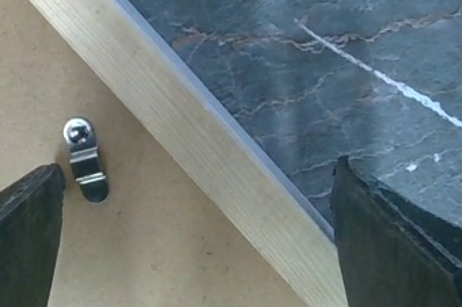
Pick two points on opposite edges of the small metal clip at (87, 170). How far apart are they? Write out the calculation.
Physical span: about 2.3 cm
Endpoints: (74, 119), (97, 203)
Apparent span = sqrt((97 - 74)^2 + (203 - 119)^2) = 87 px
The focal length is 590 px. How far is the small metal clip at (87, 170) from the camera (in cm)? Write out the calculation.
Distance from the camera = focal length * physical span / apparent span = 590 * 2.3 / 87 = 15.6 cm
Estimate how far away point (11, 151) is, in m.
0.161
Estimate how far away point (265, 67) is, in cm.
15.7
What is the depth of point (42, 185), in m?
0.127
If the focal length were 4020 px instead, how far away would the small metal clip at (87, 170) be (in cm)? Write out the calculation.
Distance from the camera = focal length * physical span / apparent span = 4020 * 2.3 / 87 = 106.3 cm
